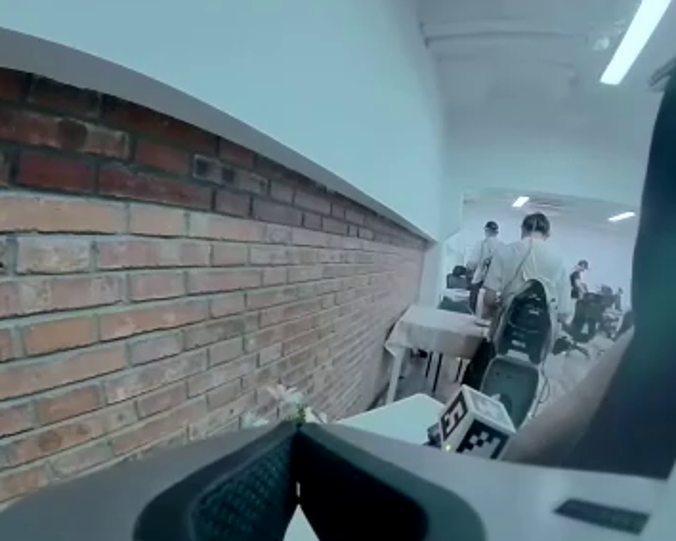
Q1. Tell me the distance between the spot at (x=482, y=146) and the spot at (x=41, y=297). Give it in meters.
A1. 3.83 m.

Q2. What depth would a depth sensor at the camera report for the spot at (x=409, y=155)? Give it in meters.
A2. 1.51 m.

Q3. Which of the spot at (x=41, y=297) and the spot at (x=348, y=413) is the camera farther from?
A3. The spot at (x=348, y=413).

Q4. From the spot at (x=390, y=432), how far is the spot at (x=249, y=236)? Give it in meters.
A4. 0.66 m.

Q5. What's the distance to the spot at (x=390, y=432) from the camera position? Give it in meters.
A5. 0.75 m.

